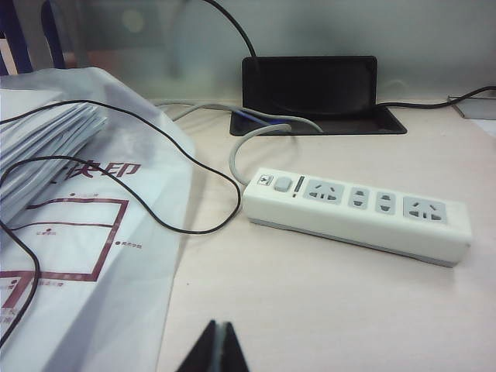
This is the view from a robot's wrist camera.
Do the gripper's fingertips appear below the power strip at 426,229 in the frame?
Yes.

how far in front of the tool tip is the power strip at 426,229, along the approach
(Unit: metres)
It's 0.171 m.

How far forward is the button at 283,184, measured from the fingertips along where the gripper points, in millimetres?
235 mm in the pointing direction.

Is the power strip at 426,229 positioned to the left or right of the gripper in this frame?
Right.

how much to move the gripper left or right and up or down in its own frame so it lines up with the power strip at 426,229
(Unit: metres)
Shift 0.147 m right and 0.090 m down.

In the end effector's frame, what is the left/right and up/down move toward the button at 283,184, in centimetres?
Move the gripper 3.5 cm right and 8.4 cm down.

